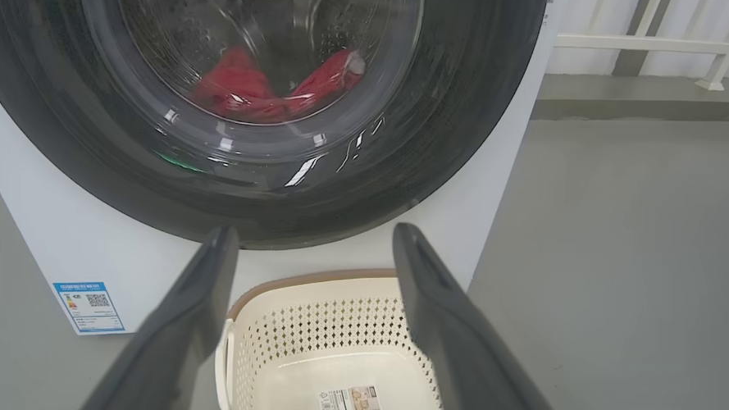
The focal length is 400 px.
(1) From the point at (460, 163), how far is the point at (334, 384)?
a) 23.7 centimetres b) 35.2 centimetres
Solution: b) 35.2 centimetres
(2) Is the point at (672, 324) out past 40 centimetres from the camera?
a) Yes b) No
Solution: a) Yes
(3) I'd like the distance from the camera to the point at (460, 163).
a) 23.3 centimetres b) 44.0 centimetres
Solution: b) 44.0 centimetres
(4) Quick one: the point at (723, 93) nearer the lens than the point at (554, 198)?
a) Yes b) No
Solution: b) No
